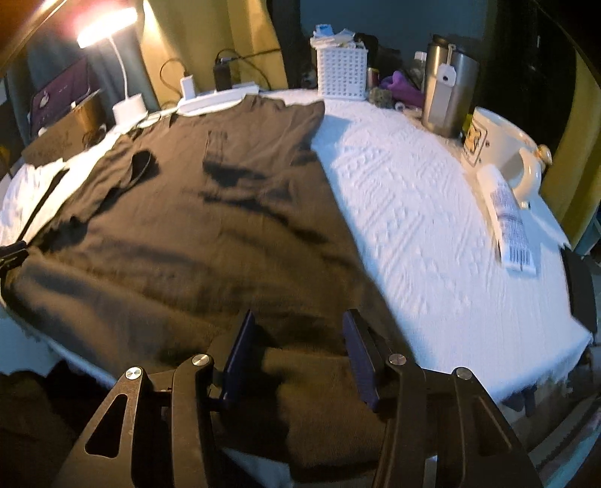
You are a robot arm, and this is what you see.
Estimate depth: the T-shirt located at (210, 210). about 18.4 centimetres
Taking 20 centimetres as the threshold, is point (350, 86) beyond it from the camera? yes
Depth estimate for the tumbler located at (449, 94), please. about 21.0 centimetres
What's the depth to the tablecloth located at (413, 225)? about 16.8 centimetres
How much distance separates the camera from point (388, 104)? about 33.9 centimetres
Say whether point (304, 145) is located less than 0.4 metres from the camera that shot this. yes
